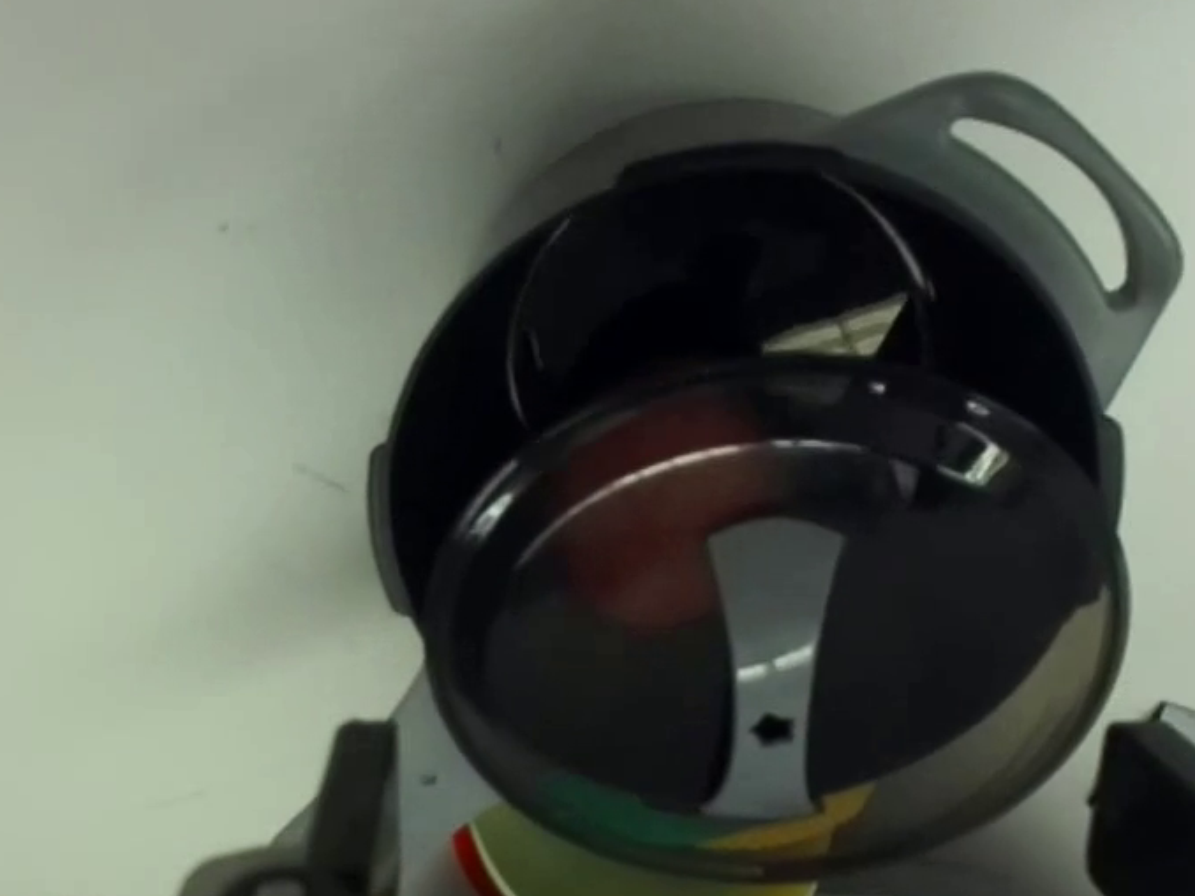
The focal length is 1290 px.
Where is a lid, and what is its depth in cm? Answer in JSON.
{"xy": [776, 612], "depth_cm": 19.5}
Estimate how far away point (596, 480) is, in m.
0.187
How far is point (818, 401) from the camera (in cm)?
17.8
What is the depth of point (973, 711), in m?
0.212
